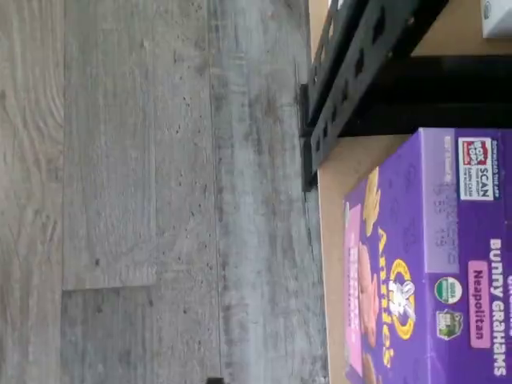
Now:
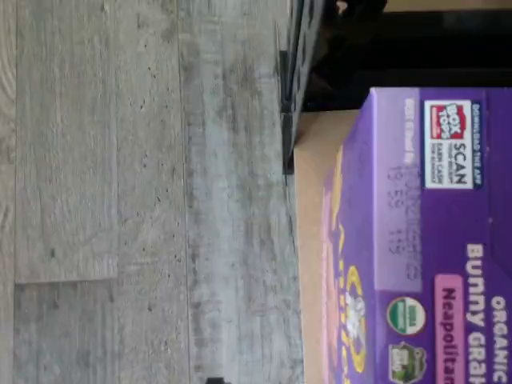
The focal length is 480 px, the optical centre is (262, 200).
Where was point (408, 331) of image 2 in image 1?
[450, 301]
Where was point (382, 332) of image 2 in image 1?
[431, 302]
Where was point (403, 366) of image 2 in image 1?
[447, 326]
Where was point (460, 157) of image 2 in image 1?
[484, 177]
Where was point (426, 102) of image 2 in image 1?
[459, 138]
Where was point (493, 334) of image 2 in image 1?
[509, 302]
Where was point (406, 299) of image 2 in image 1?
[448, 278]
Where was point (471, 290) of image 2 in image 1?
[493, 271]
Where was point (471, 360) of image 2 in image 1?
[494, 320]
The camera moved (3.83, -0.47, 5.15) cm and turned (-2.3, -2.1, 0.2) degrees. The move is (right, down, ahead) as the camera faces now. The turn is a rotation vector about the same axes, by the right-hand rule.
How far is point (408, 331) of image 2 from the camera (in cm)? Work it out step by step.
Match in image 1: (450, 301)
Lens distortion: small
With the camera's turn undone = (450, 301) rotated by (2.3, 2.1, -0.2) degrees = (469, 282)
Shift in x = 469 − 408 = 61 px
Pixels from centre = 469 − 262 = 207 px
Depth = (focal length × move right − pixels from centre × move ahead) ÷ shift = (480 × 3.83 − 207 × 5.15) ÷ 61 = (1838.4 − 1066.05) ÷ 61 = 772.35 ÷ 61 = 12.7 cm
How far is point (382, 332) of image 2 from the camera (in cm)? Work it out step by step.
Match in image 1: (431, 302)
Lens distortion: small
With the camera's turn undone = (431, 302) rotated by (2.3, 2.1, -0.2) degrees = (450, 283)
Shift in x = 450 − 382 = 68 px
Pixels from centre = 450 − 262 = 188 px
Depth = (focal length × move right − pixels from centre × move ahead) ÷ shift = (480 × 3.83 − 188 × 5.15) ÷ 68 = (1838.4 − 968.2) ÷ 68 = 870.2 ÷ 68 = 12.8 cm
